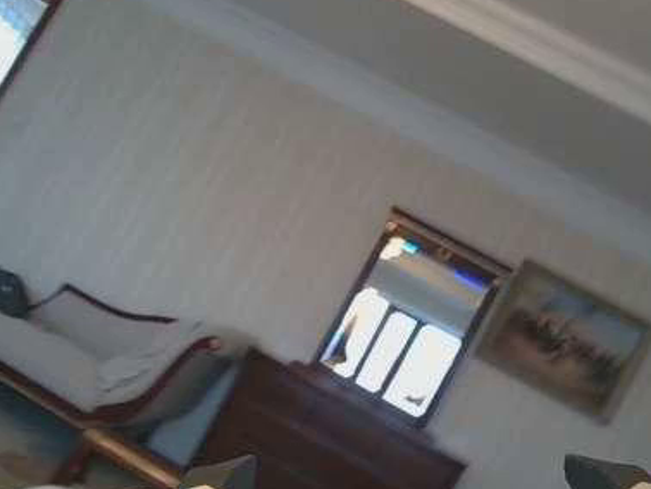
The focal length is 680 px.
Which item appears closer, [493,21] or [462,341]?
[493,21]

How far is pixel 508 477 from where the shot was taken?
3308 mm

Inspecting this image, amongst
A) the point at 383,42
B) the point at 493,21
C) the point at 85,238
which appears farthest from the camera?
the point at 85,238

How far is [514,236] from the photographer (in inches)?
139.90

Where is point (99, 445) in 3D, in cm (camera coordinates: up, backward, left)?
(-50.5, -170.0, 56.8)

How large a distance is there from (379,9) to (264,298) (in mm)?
1535

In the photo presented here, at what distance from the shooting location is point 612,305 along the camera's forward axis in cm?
342.2

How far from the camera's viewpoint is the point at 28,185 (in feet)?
12.673

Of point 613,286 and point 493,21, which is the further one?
point 613,286

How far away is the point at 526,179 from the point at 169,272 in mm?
1969

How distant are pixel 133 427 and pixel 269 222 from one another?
1281mm

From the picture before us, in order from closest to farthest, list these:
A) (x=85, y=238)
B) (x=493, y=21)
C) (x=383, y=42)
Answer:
(x=493, y=21)
(x=383, y=42)
(x=85, y=238)

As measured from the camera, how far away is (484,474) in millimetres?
3325

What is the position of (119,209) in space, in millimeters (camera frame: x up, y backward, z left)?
(184, -3793, 1110)

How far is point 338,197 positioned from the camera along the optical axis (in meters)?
3.691

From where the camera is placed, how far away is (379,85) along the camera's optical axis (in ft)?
12.306

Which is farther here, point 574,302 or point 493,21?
point 574,302

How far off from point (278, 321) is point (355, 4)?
1589mm

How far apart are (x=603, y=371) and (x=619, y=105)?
1410 millimetres

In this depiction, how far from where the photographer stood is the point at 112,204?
3.802 metres

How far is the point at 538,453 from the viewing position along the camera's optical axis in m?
3.316

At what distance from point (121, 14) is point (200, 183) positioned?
1082 millimetres

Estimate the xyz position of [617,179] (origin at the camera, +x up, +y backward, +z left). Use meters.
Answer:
(0.318, -3.264, -1.427)
